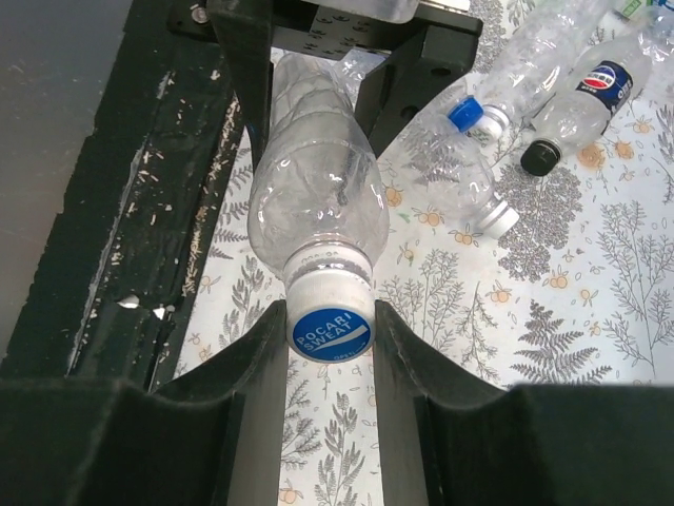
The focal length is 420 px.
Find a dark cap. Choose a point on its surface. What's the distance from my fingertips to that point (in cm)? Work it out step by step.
Where the fingertips would meet: at (333, 311), depth ≈ 14.9 cm
Dark cap: at (541, 155), depth ≈ 37.6 cm
Ahead = object depth - fingertip depth = 37.6 - 14.9 = 22.7 cm
Right of the fingertips ≈ 18.9 cm
Down from the fingertips ≈ -11.3 cm
Distance = sqrt(ahead^2 + right^2 + down^2) = sqrt(22.7^2 + 18.9^2 + (-11.3)^2) = 31.6 cm
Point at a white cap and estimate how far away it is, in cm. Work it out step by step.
Location: (503, 216)
Opposite edges: (487, 234), (512, 208)
Apparent size = sqrt((512 - 487)^2 + (234 - 208)^2) = 36 px
True size ≈ 2.9 cm
Depth = focal length * true size / apparent size = 420 * 2.9 / 36 = 33.8 cm
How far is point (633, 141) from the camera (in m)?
0.427
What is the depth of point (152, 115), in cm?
40.2
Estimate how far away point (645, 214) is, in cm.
40.5
